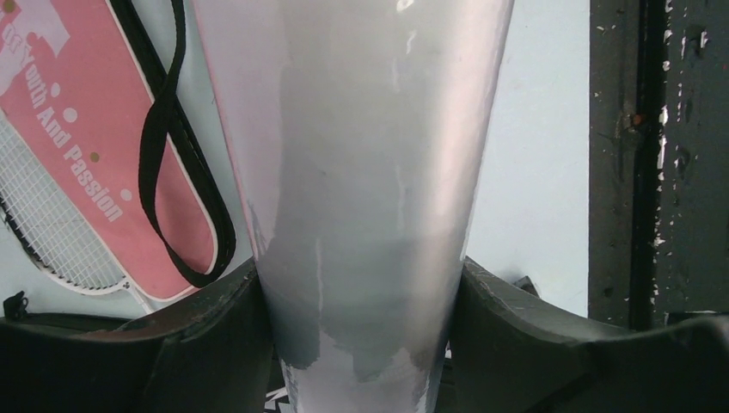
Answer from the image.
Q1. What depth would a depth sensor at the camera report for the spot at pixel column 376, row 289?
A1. 8.2cm

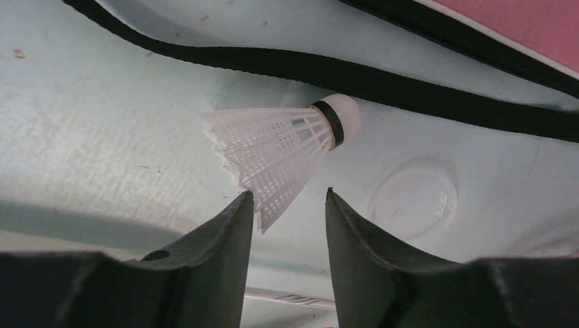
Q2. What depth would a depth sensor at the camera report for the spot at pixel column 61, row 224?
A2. 17.0cm

